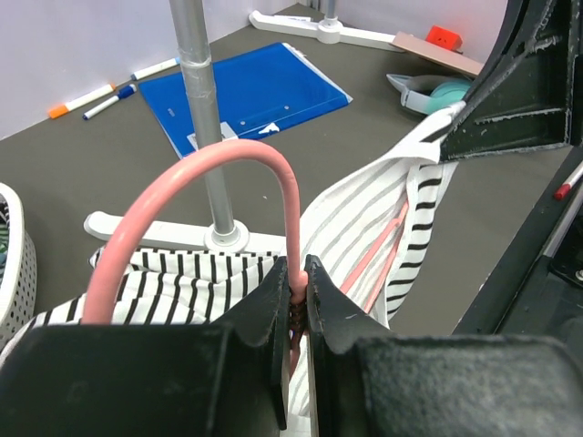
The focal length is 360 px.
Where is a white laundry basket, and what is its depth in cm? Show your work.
Pixel: (19, 279)
Edge pixels: (18, 198), (18, 330)
Span in the image = 330 - 198 = 132 px
Physical span: about 14.5 cm
Distance from the camera = focal length * physical span / span in the image = 360 * 14.5 / 132 = 39.5 cm
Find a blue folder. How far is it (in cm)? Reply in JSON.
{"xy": [271, 90], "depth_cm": 66.3}
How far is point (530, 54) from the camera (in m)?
0.202
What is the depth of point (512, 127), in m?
0.225
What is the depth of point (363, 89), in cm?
68.4
